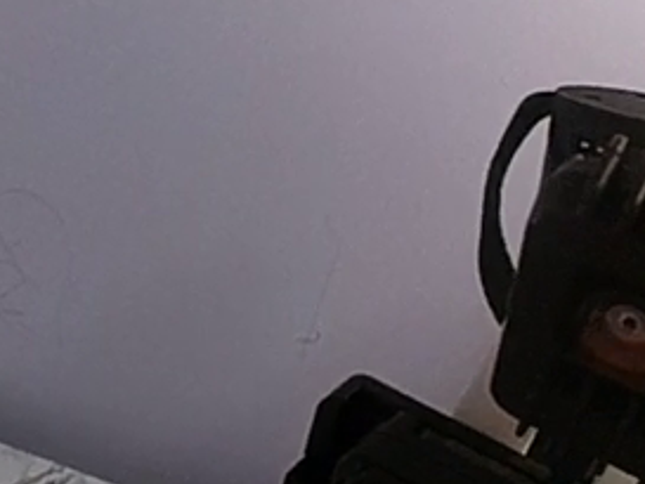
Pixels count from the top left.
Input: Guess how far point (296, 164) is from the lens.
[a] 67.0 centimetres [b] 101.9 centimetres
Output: [a] 67.0 centimetres
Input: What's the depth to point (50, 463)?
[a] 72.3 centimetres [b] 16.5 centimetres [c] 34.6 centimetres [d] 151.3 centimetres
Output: [a] 72.3 centimetres
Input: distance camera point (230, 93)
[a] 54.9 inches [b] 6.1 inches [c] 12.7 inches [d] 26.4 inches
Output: [d] 26.4 inches
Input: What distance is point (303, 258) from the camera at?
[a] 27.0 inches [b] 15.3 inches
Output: [a] 27.0 inches
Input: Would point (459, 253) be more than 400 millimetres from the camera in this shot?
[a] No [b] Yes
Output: [b] Yes
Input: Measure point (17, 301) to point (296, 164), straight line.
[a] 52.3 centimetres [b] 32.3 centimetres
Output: [b] 32.3 centimetres
